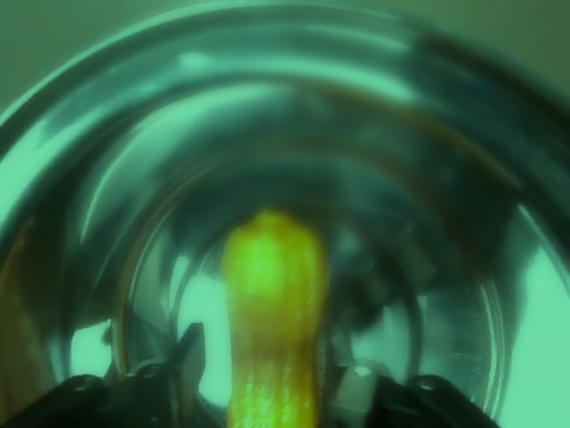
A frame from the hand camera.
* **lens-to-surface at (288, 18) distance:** 19.3 cm
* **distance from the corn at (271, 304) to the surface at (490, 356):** 16.4 cm
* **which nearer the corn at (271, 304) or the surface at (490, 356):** the corn at (271, 304)
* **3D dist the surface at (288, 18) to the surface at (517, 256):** 21.6 cm
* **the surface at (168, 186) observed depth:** 24.0 cm
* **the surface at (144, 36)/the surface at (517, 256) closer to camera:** the surface at (144, 36)
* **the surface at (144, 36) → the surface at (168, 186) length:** 9.6 cm
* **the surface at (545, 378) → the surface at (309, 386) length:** 15.3 cm
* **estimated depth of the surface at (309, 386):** 20.0 cm
